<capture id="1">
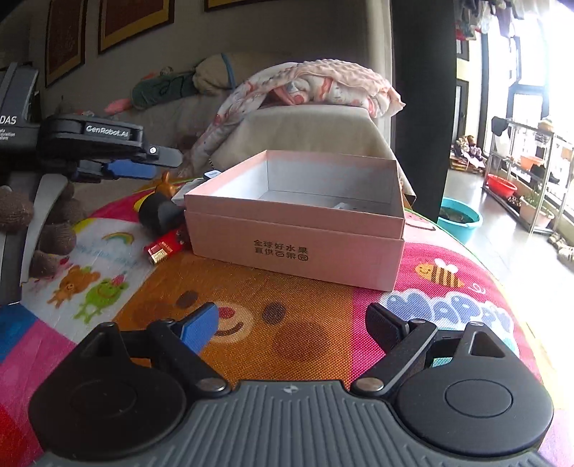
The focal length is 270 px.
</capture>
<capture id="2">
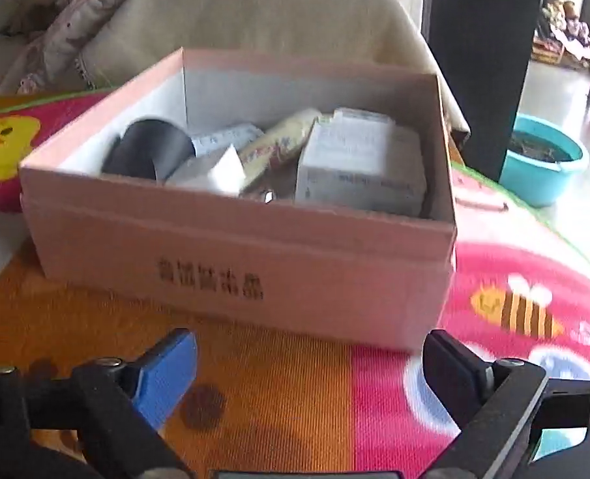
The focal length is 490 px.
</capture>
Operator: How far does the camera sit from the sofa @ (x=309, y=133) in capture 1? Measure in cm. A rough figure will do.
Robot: Around 47 centimetres
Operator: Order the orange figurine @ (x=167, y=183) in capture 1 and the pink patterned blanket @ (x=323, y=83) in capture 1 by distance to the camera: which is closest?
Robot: The orange figurine
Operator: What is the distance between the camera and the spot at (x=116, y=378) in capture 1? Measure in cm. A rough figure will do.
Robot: Around 5 centimetres
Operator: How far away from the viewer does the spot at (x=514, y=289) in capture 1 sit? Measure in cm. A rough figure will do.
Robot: Around 94 centimetres
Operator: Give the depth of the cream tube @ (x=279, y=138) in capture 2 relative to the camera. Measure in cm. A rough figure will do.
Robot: Around 32 centimetres
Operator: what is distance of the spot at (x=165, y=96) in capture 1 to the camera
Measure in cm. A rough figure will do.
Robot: Around 103 centimetres
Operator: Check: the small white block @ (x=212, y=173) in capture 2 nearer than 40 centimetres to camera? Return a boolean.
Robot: True
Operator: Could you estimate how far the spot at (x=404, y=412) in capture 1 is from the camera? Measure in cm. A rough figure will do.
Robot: Around 4 centimetres
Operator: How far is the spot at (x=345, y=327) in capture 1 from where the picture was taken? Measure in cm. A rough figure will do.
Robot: Around 18 centimetres
